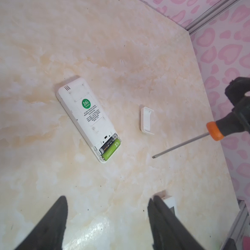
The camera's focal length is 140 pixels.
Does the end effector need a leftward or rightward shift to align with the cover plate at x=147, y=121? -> That's right.
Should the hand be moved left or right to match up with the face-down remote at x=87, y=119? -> The face-down remote at x=87, y=119? left.
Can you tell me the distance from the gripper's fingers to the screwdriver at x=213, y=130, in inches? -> I estimate 4.7in.
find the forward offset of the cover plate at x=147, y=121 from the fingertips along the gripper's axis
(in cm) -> About 22.7cm.
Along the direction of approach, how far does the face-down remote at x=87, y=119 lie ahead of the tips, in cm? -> 13.6cm in the pointing direction.
